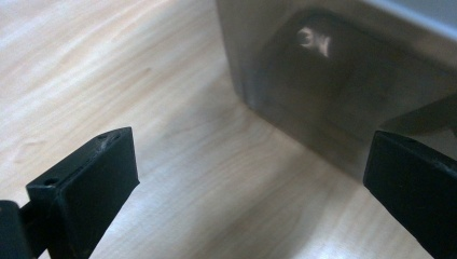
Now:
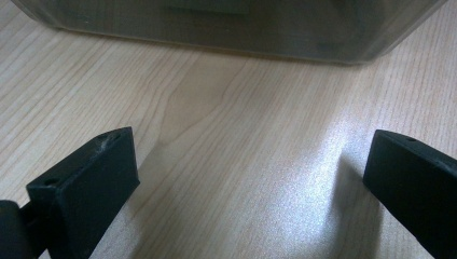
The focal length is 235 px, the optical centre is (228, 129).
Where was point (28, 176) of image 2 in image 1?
out of view
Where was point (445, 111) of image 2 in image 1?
out of view
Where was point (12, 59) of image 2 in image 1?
[360, 243]
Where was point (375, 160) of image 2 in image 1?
on the gripper
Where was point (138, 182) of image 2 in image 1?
on the gripper
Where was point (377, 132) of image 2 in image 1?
on the gripper
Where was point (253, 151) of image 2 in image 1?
out of view
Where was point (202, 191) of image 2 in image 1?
out of view
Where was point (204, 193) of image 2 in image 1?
out of view
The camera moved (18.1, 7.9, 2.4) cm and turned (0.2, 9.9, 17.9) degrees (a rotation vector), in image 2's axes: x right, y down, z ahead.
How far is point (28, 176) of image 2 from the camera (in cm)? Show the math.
Match in image 1: out of view, so can't triangulate
Depth by eye ≈ 9.7 cm
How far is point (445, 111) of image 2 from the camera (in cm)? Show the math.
Match in image 1: out of view, so can't triangulate
Depth by eye ≈ 10.9 cm
